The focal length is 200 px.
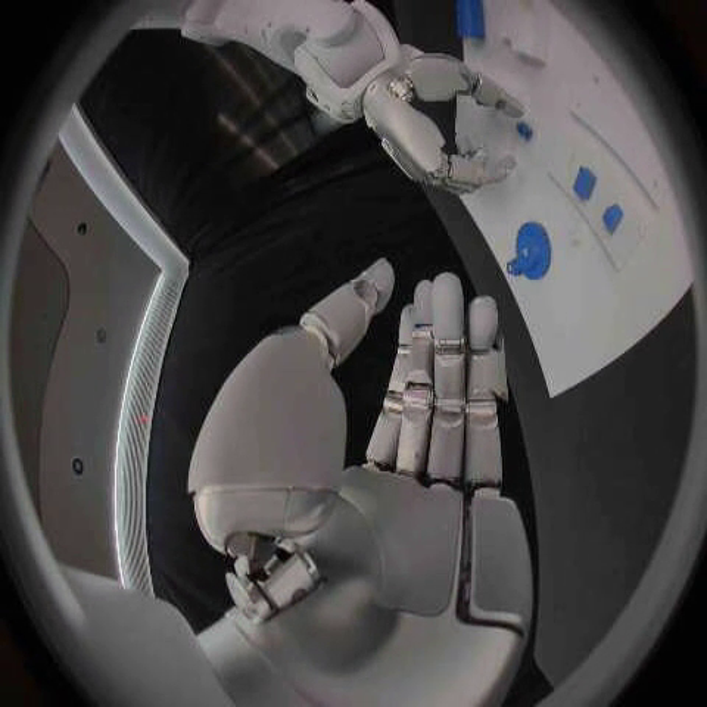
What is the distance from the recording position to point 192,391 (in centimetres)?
85.8

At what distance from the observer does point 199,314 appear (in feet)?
3.516

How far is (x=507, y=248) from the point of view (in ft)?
0.792

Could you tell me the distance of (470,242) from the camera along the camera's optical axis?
37.2 cm

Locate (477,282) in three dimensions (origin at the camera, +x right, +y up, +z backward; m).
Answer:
(0.273, 0.129, -0.385)

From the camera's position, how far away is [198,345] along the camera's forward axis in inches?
38.01

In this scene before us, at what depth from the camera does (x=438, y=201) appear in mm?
488

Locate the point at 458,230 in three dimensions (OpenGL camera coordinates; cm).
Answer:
(25.2, 24.2, -41.4)

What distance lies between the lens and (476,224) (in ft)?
1.059

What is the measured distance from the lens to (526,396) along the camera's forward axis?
261 mm

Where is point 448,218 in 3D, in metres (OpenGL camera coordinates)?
(0.251, 0.293, -0.457)

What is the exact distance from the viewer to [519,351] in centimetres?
27.0
